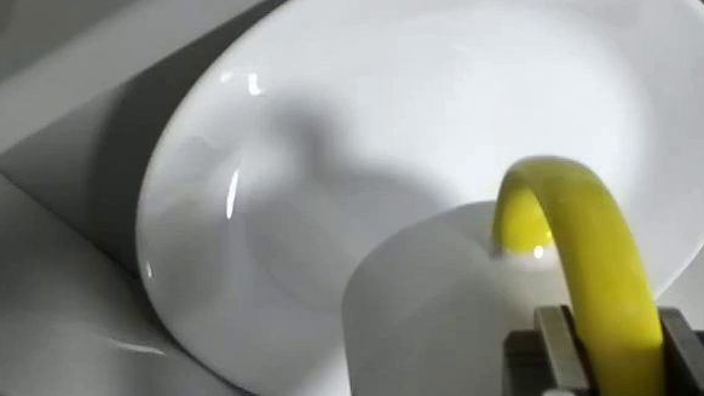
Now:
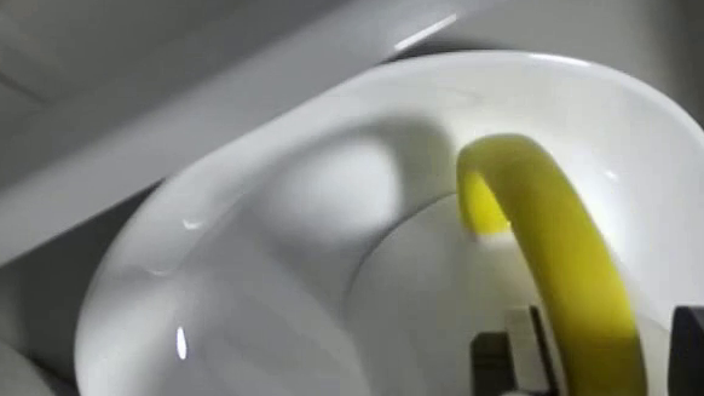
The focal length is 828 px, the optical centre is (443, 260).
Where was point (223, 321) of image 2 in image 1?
[268, 212]
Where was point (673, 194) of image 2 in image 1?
[688, 87]
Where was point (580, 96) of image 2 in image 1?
out of view
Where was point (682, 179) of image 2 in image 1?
[697, 71]
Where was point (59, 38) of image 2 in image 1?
out of view
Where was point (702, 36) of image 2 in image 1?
out of view
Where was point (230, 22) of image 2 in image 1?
out of view
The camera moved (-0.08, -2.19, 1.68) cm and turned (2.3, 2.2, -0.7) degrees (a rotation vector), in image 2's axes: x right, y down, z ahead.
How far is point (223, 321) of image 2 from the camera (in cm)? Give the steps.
In image 1: (268, 212)
Lens distortion: small
Without the rotation = (268, 212) rotated by (-2.3, -2.2, 0.7) degrees = (235, 243)
Parallax in y = 243 - 321 = -78 px
Pixels from centre = 243 - 260 = -17 px
Depth = (focal length * move down - pixels from centre * move ahead) / parallax = (828 * (-2.19) - (-17) * 1.68) / (-78) = (-1813.32 - (-28.56)) / (-78) = -1784.76 / (-78) = 22.9 cm
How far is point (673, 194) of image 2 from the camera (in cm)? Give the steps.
In image 1: (688, 87)
Lens distortion: small
Without the rotation = (688, 87) rotated by (-2.3, -2.2, 0.7) degrees = (654, 126)
Parallax in y = 126 - 194 = -68 px
Pixels from centre = 126 - 260 = -134 px
Depth = (focal length * move down - pixels from centre * move ahead) / parallax = (828 * (-2.19) - (-134) * 1.68) / (-68) = (-1813.32 - (-225.12)) / (-68) = -1588.2 / (-68) = 23.4 cm
